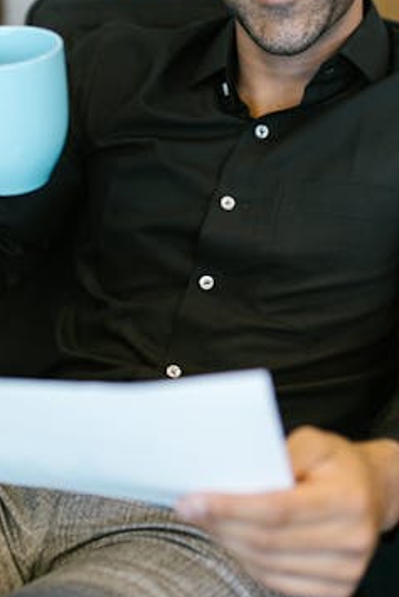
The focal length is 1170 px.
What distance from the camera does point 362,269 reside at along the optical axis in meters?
1.22

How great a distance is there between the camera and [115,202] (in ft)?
4.42

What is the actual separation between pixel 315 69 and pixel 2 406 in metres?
0.71

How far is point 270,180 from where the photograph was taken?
1.25m

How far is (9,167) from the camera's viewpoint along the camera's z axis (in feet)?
3.10

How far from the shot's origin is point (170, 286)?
1300 mm

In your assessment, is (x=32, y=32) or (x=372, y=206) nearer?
(x=32, y=32)

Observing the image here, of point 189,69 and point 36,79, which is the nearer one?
point 36,79

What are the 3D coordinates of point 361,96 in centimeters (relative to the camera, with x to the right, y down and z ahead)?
(18, -22, 126)

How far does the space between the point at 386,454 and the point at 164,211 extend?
1.58 feet

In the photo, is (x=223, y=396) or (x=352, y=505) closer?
(x=223, y=396)

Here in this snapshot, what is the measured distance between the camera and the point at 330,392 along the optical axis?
1209 millimetres

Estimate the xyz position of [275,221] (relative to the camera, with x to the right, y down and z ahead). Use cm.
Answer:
(8, -8, 124)

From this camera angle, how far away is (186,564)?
102 cm

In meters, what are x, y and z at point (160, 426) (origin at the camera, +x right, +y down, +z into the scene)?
(-0.02, 0.08, 0.74)

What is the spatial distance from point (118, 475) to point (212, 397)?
0.15 m

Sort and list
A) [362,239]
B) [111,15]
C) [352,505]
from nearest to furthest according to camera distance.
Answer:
[352,505] < [362,239] < [111,15]

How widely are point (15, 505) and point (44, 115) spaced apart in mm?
408

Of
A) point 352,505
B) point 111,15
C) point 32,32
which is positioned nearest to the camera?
point 352,505

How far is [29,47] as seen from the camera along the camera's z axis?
98cm

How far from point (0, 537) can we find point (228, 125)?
20.0 inches

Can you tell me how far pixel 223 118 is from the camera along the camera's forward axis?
4.28 feet

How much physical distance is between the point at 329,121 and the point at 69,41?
394mm
